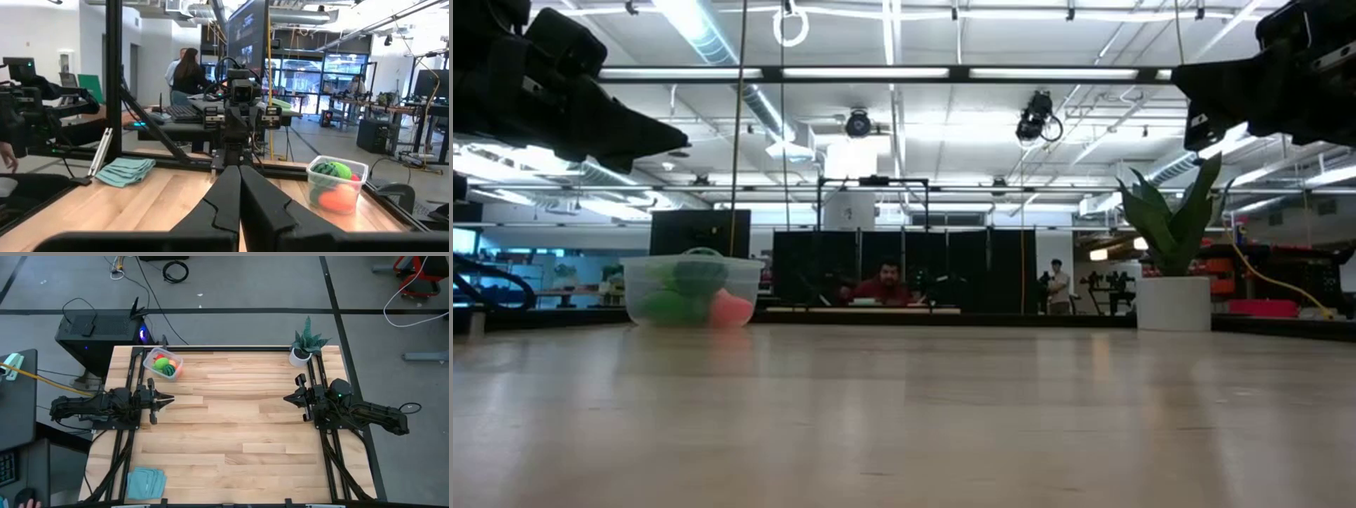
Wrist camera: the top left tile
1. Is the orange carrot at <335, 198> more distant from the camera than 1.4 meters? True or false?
false
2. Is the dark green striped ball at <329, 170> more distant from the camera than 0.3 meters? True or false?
true
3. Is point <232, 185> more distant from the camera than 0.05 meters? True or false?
true
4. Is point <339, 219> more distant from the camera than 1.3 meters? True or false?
false
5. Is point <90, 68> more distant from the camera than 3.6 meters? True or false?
true
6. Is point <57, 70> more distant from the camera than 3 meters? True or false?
true
